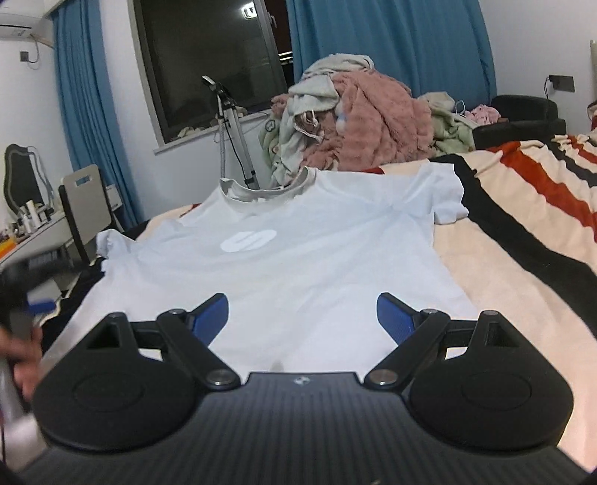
Between pixel (474, 250) and pixel (92, 248), the greater distance from the camera belongs to pixel (92, 248).
Between pixel (99, 81) and pixel (421, 281), the greater distance from the camera belongs to pixel (99, 81).
Between pixel (291, 137) and pixel (230, 158), the greater distance from the camera belongs to pixel (230, 158).
The estimated depth of pixel (228, 165) from the camera is 5.3 feet.
In the real scene, pixel (230, 158) and pixel (92, 248) are separated by 3.5 feet, point to point.
